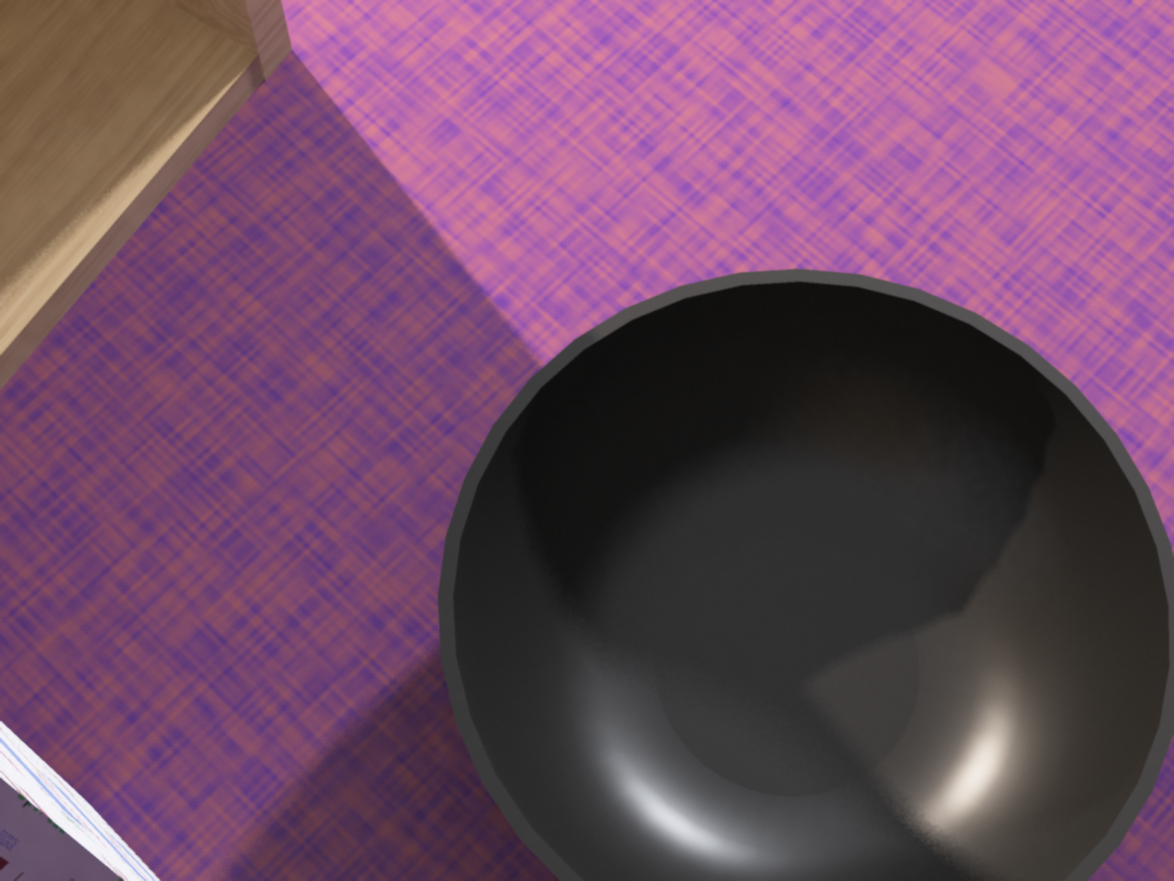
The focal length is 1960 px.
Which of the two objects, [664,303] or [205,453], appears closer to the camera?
[664,303]

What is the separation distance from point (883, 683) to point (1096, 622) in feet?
0.155

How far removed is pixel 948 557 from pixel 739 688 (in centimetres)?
5.5

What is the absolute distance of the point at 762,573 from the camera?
1.420 ft

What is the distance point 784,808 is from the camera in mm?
413

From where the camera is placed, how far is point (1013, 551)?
423 millimetres

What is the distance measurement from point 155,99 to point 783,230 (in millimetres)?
154

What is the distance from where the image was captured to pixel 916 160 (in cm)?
47.8

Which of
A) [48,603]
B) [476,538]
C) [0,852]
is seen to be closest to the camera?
[0,852]

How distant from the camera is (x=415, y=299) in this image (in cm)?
46.2

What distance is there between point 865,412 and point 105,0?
21.2cm

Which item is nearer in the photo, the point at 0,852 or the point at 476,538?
the point at 0,852

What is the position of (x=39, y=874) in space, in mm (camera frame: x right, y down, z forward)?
(-64, 51, 228)

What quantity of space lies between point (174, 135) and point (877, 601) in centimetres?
19.8

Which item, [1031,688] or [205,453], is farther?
[205,453]

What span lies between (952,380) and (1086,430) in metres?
0.033

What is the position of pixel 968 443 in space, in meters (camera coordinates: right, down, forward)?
(0.083, 0.001, 0.426)

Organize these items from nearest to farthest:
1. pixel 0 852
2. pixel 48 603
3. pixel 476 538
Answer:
pixel 0 852
pixel 476 538
pixel 48 603

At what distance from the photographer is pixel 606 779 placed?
408 millimetres

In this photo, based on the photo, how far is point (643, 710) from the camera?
42.0cm

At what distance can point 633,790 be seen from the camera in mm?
410

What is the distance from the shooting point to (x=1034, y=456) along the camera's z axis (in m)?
0.417

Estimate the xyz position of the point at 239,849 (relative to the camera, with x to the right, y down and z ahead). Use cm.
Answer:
(-7.3, 8.6, 41.2)
